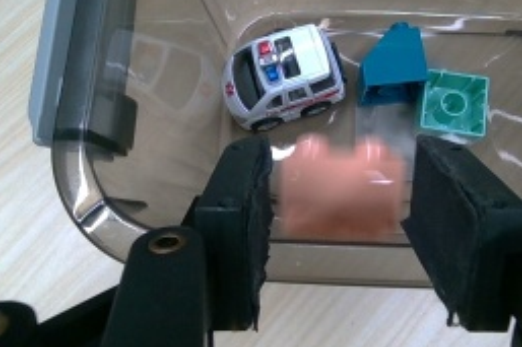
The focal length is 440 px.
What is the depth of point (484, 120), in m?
0.221
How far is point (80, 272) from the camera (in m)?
0.237
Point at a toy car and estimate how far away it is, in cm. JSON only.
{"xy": [281, 80], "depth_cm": 21.2}
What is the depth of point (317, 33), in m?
0.216
